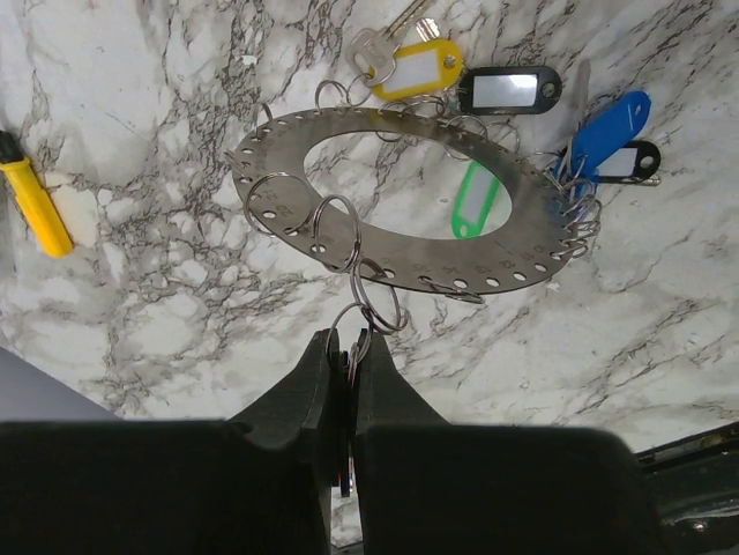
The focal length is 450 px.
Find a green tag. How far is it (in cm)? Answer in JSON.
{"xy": [478, 191], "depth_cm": 25.9}
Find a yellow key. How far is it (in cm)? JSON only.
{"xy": [430, 66], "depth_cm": 22.5}
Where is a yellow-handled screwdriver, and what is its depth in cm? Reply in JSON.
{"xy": [42, 216], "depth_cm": 33.8}
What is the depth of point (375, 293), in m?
0.323
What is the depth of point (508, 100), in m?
0.225
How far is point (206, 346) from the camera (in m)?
0.407
